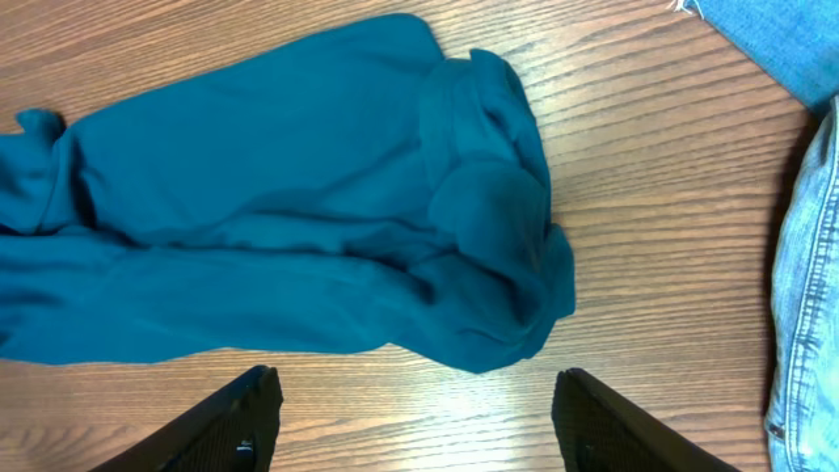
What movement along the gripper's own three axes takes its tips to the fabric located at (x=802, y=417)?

253 millimeters right / 154 millimeters down / 132 millimeters forward

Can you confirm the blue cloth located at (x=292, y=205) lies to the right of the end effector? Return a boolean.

False

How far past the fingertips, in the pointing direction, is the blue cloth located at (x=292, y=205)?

259 millimeters

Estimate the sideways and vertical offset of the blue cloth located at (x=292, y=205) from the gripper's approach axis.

104 millimeters left / 54 millimeters down

